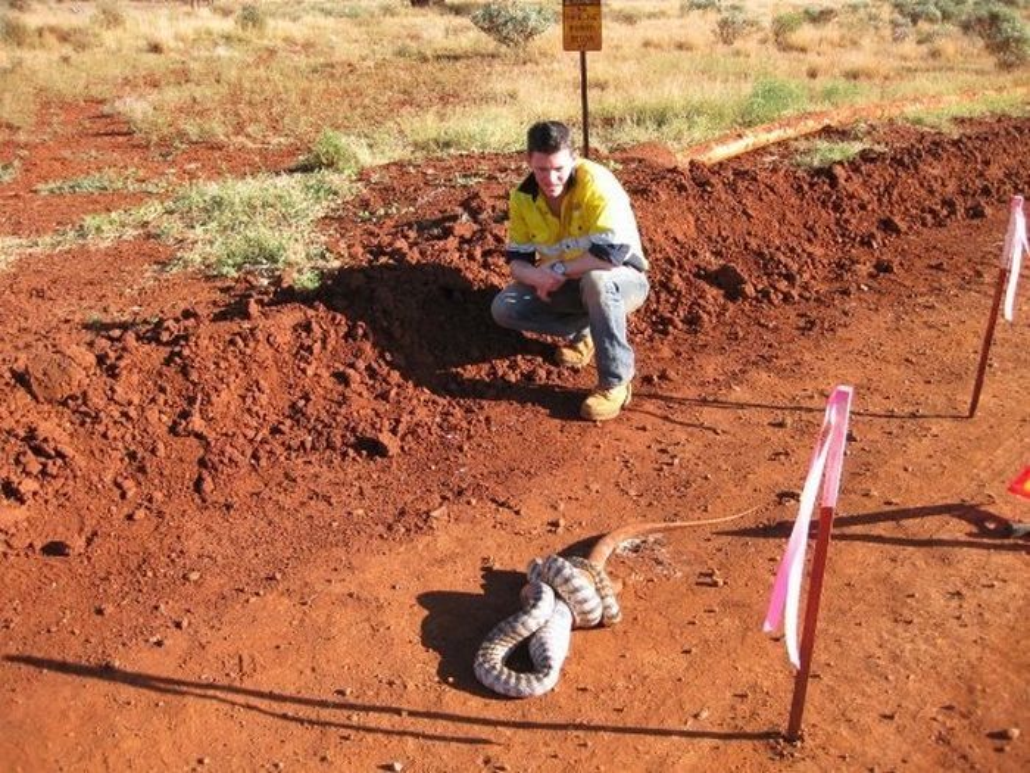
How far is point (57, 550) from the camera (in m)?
4.19
